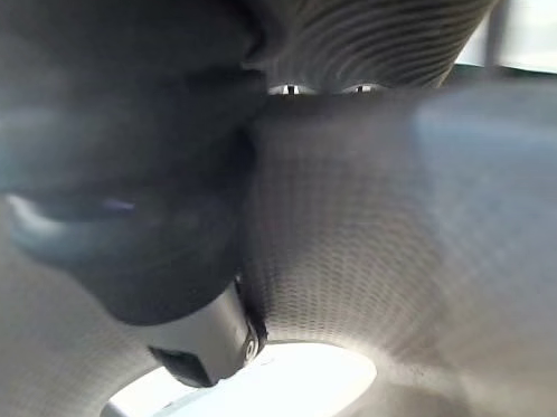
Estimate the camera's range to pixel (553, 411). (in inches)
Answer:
2.0 inches
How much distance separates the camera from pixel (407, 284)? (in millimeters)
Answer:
57 millimeters
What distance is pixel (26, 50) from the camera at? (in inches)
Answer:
1.2 inches
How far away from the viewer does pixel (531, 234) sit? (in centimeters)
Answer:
4.5 centimeters
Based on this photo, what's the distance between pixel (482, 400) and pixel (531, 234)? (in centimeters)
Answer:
3.6 centimeters
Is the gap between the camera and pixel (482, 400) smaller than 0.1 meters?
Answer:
Yes
